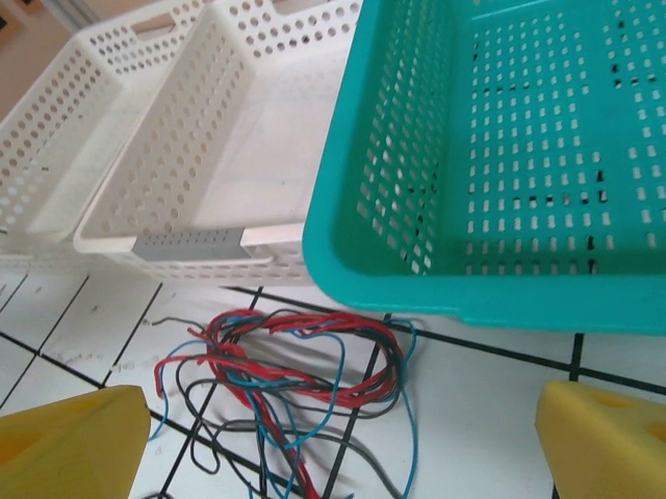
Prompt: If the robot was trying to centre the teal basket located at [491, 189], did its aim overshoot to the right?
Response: No.

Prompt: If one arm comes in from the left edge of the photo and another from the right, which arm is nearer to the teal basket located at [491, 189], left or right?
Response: Right.

